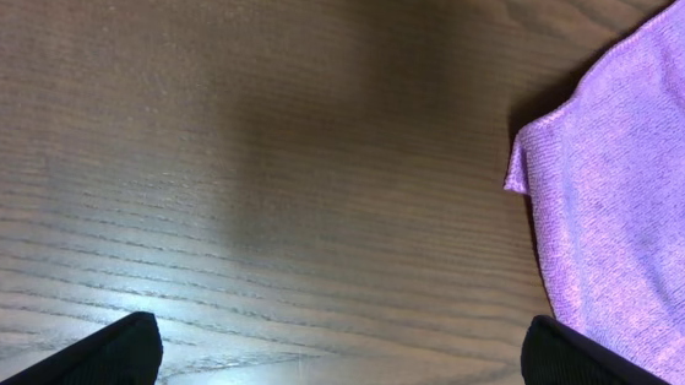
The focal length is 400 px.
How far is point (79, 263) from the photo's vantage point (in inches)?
6.73

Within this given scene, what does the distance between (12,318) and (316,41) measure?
18.1cm

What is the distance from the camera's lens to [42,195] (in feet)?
0.548

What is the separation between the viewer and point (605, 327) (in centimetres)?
22.1

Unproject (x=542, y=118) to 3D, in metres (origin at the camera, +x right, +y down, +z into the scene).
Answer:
(0.105, -0.039, 0.209)

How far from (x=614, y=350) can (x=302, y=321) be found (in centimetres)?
17.8

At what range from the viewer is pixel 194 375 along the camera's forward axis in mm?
183

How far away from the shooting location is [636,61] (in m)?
0.220

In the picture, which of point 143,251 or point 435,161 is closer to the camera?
point 143,251

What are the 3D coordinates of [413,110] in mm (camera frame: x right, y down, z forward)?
(35, -41, 199)

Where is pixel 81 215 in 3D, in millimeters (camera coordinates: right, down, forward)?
(-114, 10, 170)

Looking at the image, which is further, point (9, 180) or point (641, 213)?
point (641, 213)

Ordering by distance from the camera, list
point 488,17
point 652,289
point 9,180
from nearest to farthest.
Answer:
point 9,180 < point 488,17 < point 652,289

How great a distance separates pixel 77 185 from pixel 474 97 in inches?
7.55

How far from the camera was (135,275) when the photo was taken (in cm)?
17.6

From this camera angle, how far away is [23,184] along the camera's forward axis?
0.165 m

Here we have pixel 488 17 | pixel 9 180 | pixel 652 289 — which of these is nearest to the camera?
pixel 9 180

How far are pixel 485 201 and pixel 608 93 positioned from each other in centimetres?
9.2

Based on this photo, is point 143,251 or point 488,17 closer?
point 143,251

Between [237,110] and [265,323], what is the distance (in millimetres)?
100

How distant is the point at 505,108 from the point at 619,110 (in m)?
0.068

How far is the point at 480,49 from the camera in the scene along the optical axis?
205 mm

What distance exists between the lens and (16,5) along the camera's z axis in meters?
0.162
